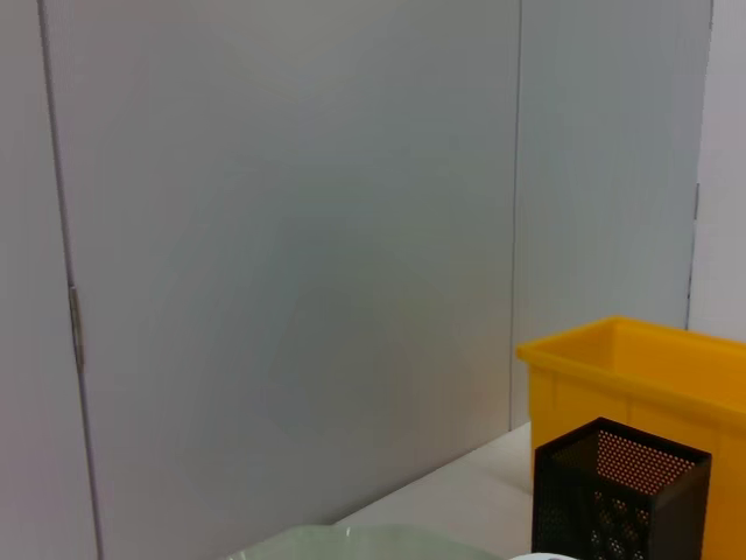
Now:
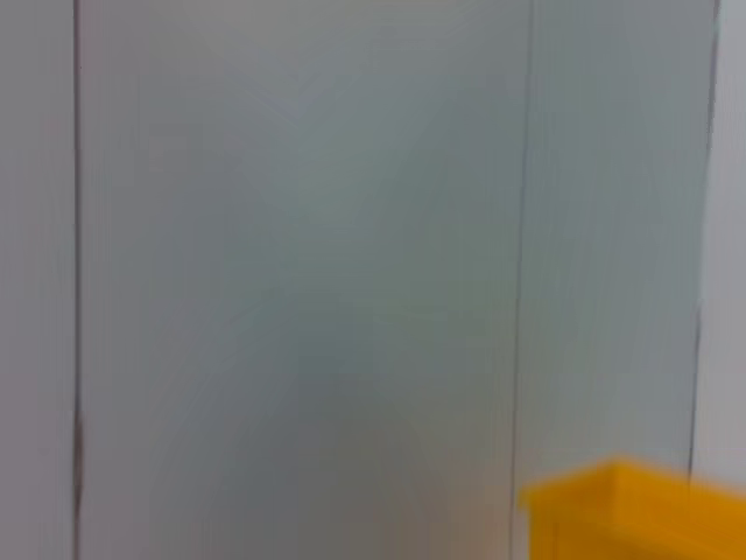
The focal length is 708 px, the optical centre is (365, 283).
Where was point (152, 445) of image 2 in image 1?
[155, 290]
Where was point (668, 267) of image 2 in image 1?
[675, 103]
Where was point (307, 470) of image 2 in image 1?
[312, 315]
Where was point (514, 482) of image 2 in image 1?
[516, 323]
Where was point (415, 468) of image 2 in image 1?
[419, 311]
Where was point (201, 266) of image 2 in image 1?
[187, 104]
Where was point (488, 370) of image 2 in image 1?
[491, 213]
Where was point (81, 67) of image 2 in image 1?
out of view
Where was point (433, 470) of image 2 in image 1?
[436, 313]
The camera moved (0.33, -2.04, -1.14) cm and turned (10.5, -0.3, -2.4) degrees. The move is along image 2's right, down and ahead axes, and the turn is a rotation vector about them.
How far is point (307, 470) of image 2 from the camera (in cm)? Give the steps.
In image 1: (312, 315)
Lens distortion: small
Without the rotation = (312, 315) rotated by (-10.5, 0.3, 2.4) degrees = (310, 445)
Shift in y = 445 - 470 = -25 px
Pixels from centre = 445 - 283 = 162 px
Depth = (focal length × move down - pixels from centre × move ahead) / shift = (708 × (-2.04) - 162 × (-1.14)) / (-25) = (-1444.32 - (-184.68)) / (-25) = -1259.64 / (-25) = 50.4 cm
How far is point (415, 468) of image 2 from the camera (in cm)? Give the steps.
In image 1: (419, 311)
Lens distortion: small
Without the rotation = (419, 311) rotated by (-10.5, 0.3, 2.4) degrees = (420, 446)
Shift in y = 446 - 468 = -22 px
Pixels from centre = 446 - 283 = 163 px
Depth = (focal length × move down - pixels from centre × move ahead) / shift = (708 × (-2.04) - 163 × (-1.14)) / (-22) = (-1444.32 - (-185.82)) / (-22) = -1258.5 / (-22) = 57.2 cm
